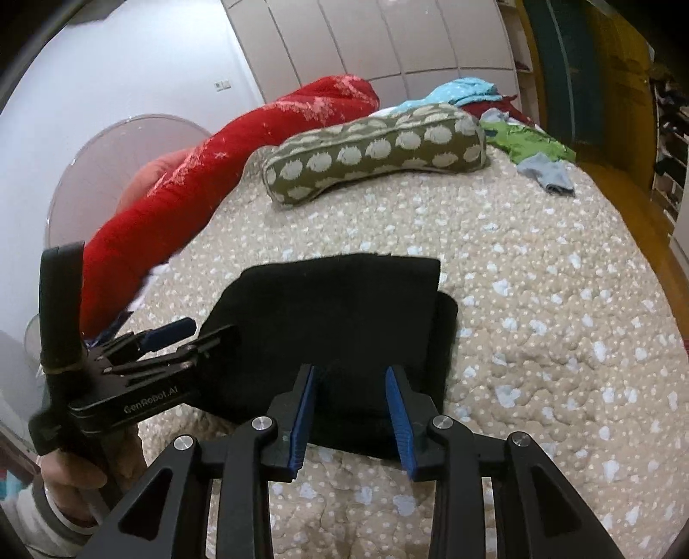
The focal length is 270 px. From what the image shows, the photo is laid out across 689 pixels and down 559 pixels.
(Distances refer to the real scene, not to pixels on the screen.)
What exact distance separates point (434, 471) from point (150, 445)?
0.971 ft

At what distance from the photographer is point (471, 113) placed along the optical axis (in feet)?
2.093

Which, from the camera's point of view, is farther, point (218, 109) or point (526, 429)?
point (218, 109)

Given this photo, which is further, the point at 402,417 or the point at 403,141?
the point at 403,141

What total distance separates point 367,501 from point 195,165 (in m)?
0.754

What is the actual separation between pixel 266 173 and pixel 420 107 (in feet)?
1.110

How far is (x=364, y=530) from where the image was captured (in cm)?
11.8

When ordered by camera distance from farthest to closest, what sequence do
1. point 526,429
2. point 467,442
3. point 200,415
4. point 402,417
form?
1. point 200,415
2. point 526,429
3. point 402,417
4. point 467,442

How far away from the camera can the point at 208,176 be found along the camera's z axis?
0.550 metres

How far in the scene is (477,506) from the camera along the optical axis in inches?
1.65

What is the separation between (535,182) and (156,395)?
1.650 ft

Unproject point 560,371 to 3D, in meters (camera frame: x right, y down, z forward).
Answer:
(0.154, 0.048, 0.141)

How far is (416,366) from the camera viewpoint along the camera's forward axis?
0.143 m

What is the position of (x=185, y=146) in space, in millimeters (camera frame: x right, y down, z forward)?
(-1093, -1077, 1323)

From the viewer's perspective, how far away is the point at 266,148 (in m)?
0.635

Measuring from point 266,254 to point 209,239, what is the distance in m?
0.247

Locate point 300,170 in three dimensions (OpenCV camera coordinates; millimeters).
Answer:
(-80, -232, 412)

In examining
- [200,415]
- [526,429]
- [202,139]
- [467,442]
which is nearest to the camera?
[467,442]

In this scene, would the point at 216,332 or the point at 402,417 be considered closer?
the point at 402,417

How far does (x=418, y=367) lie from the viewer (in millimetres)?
142

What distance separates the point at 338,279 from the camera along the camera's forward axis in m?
0.201

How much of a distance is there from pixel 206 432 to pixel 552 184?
50.5 centimetres

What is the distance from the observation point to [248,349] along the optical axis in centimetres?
18.8
